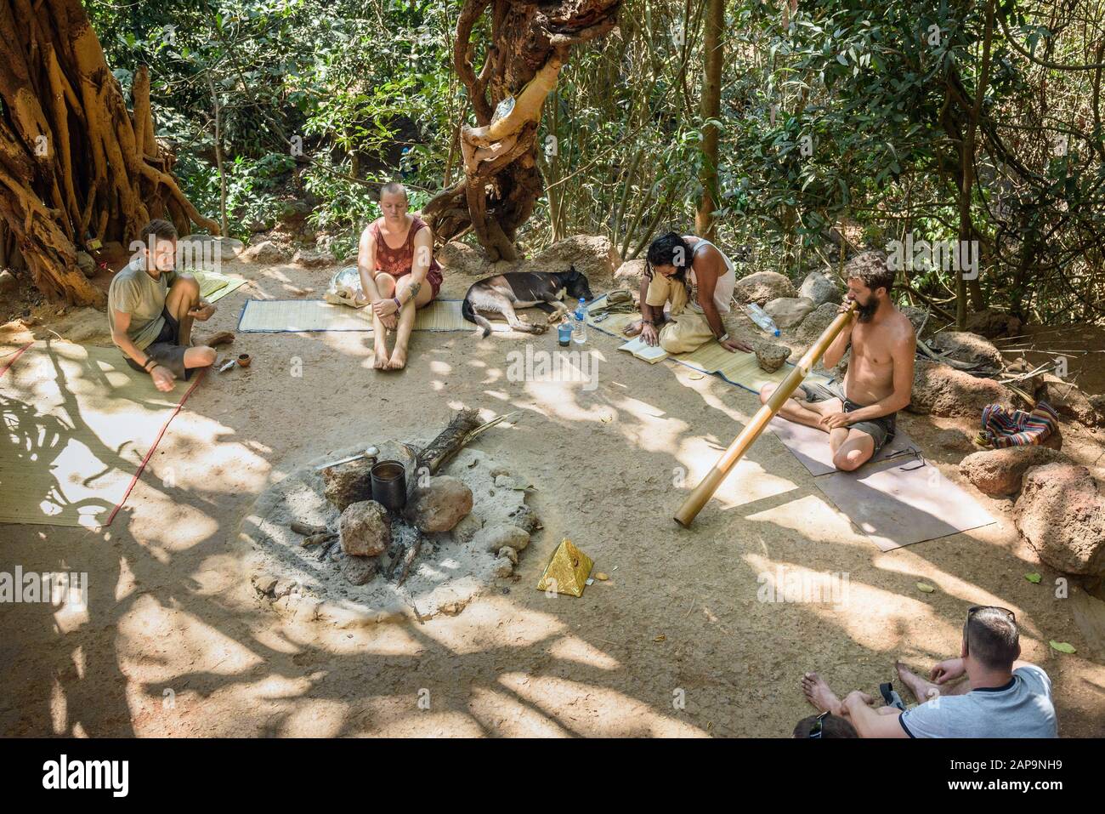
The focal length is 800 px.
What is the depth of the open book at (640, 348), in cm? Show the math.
Endpoints: (624, 343), (664, 360)
Actual size ≈ 32.0 cm
Size in the image = √((664 − 624)² + (360 − 343)²) = 43 px
Distance from the camera = focal length × actual size ÷ size in the image = 800 × 32.0 ÷ 43 = 595.3 cm
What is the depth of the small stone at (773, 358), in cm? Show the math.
Endpoints: (754, 351), (791, 351)
Actual size ≈ 25.4 cm
Size in the image = 791 − 754 = 37 px
Distance from the camera = focal length × actual size ÷ size in the image = 800 × 25.4 ÷ 37 = 549.2 cm
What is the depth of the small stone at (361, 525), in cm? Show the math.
Endpoints: (364, 500), (364, 557)
Actual size ≈ 26.6 cm
Size in the image = 557 − 500 = 57 px
Distance from the camera = focal length × actual size ÷ size in the image = 800 × 26.6 ÷ 57 = 373.3 cm
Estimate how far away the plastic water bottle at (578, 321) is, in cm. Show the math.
Endpoints: (579, 297), (581, 346)
Actual size ≈ 38.3 cm
Size in the image = √((581 − 579)² + (346 − 297)²) = 49 px
Distance from the camera = focal length × actual size ÷ size in the image = 800 × 38.3 ÷ 49 = 625.3 cm
